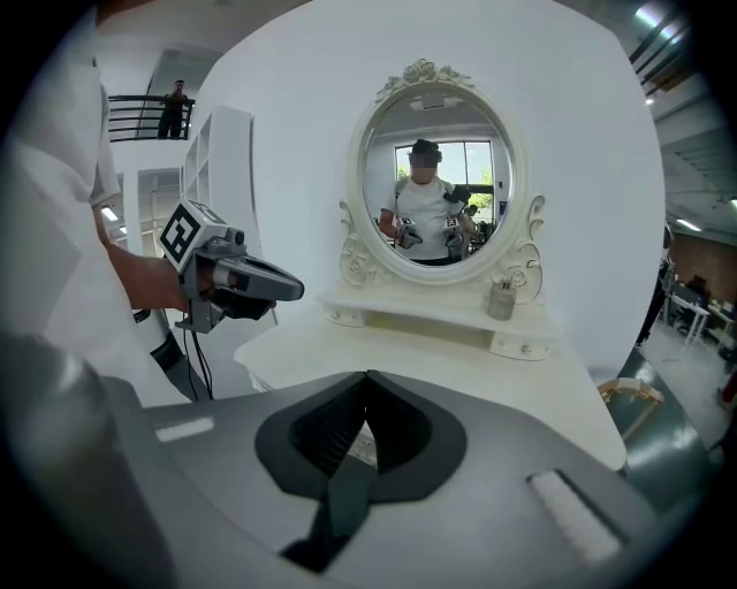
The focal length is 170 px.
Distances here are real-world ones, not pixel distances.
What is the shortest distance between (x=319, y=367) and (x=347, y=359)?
76mm

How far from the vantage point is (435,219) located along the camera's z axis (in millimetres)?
514

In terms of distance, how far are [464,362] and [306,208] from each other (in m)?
0.831

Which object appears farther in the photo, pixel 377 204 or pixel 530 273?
pixel 377 204

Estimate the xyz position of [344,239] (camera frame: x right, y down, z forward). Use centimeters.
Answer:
(-9.0, -19.8, 64.8)

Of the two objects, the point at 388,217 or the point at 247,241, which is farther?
the point at 247,241

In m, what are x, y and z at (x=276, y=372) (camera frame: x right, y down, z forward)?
(-0.238, 0.211, 0.400)

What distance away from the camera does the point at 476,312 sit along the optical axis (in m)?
0.453

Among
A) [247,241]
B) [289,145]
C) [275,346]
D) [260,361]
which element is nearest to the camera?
[260,361]

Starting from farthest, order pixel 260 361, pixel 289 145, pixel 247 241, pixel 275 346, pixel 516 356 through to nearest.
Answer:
pixel 247 241, pixel 289 145, pixel 275 346, pixel 260 361, pixel 516 356

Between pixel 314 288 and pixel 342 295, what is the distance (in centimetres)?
27.3

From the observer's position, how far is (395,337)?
1.727ft

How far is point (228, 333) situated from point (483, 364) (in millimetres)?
1240

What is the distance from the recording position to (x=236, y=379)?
0.914 m

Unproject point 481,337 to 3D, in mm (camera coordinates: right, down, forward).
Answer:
(355, 145, 479)

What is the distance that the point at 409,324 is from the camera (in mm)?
587

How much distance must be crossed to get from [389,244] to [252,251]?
89.5cm

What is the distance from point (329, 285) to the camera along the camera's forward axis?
790 mm

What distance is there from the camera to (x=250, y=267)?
171 millimetres

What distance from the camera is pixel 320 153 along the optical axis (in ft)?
1.955

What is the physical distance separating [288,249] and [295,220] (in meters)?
0.163

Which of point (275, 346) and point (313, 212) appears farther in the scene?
point (313, 212)

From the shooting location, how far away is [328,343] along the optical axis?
0.516 meters
